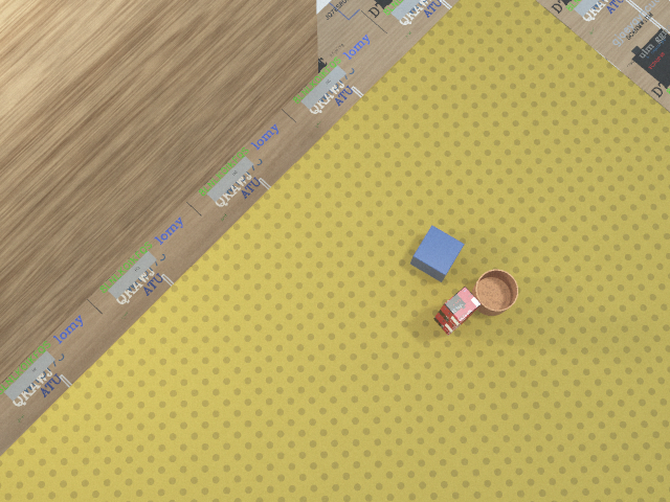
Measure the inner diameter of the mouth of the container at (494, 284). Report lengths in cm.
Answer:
4.3
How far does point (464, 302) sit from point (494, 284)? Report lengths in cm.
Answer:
11.4
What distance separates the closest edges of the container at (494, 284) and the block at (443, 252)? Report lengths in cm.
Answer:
3.2
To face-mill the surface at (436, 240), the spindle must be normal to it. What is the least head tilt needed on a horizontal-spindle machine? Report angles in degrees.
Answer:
90
